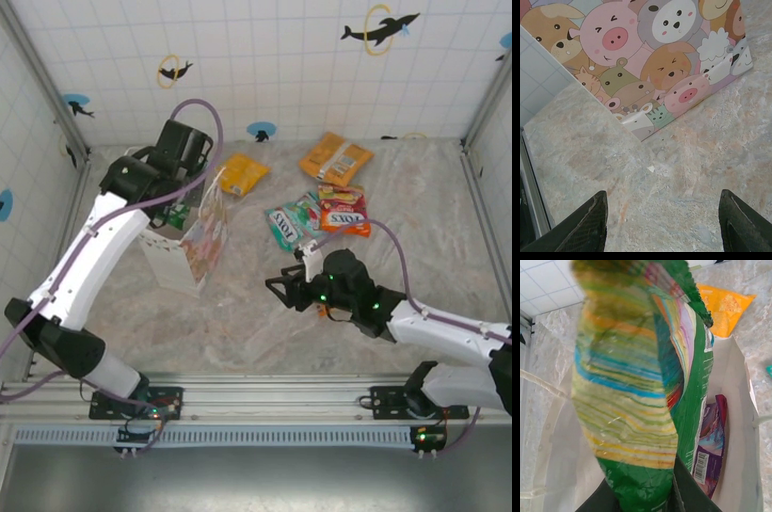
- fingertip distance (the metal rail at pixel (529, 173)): 43 centimetres.
